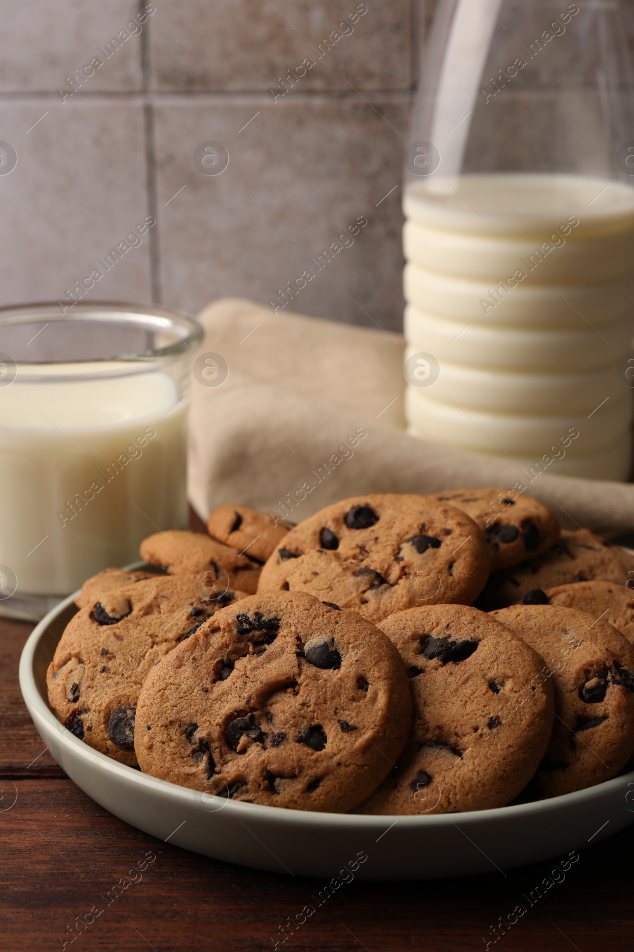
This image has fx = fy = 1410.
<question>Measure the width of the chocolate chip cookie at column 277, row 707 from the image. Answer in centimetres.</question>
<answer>I'd say 6.4 centimetres.</answer>
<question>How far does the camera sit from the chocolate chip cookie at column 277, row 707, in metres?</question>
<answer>The depth is 0.331 metres.</answer>
